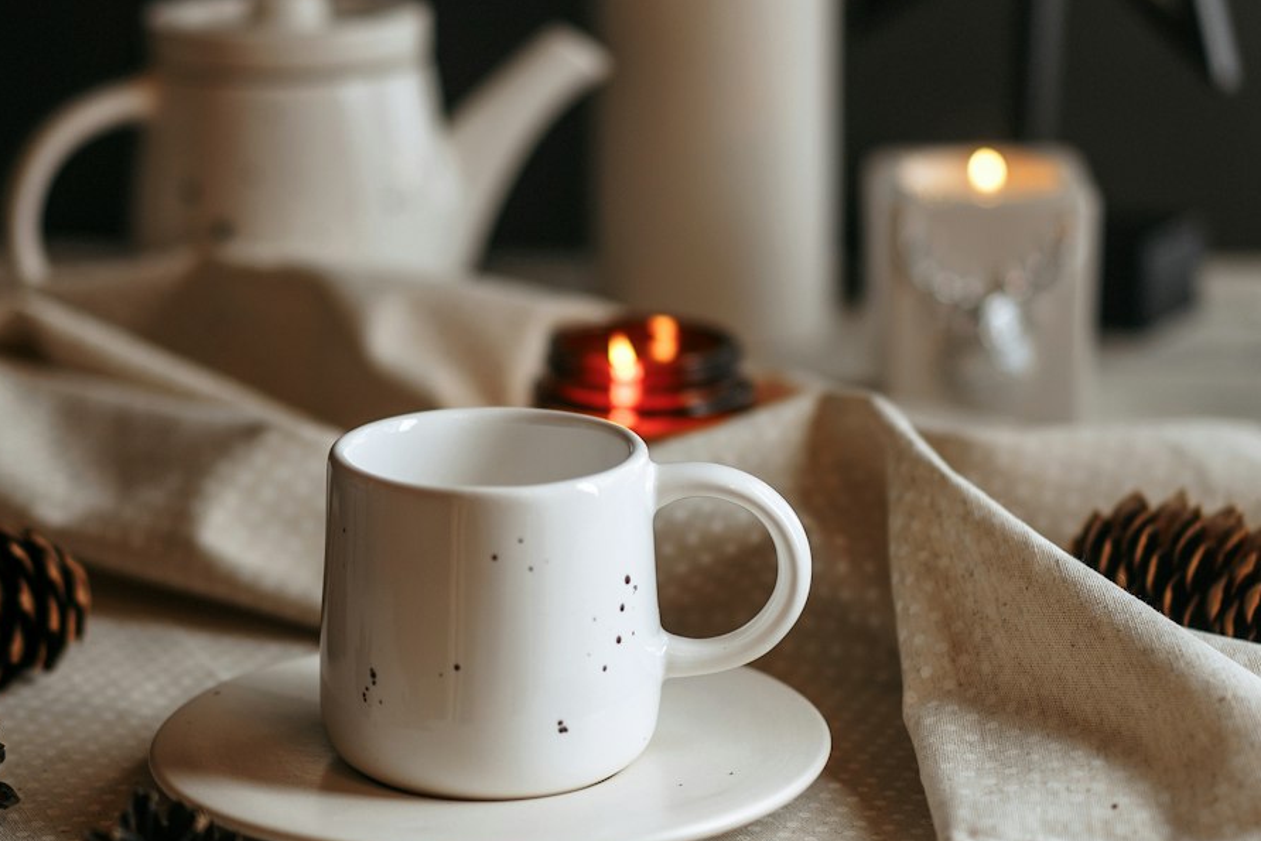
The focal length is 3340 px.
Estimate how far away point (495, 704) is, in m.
0.791
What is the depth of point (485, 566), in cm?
78.8
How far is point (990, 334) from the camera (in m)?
1.111
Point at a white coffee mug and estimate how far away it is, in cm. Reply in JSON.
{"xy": [516, 597], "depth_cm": 79.0}
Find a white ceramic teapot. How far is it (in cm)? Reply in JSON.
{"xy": [306, 130], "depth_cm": 115.3}
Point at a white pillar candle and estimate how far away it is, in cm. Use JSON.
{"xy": [984, 276], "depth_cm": 111.8}
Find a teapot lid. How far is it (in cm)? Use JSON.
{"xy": [291, 26], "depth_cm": 116.7}
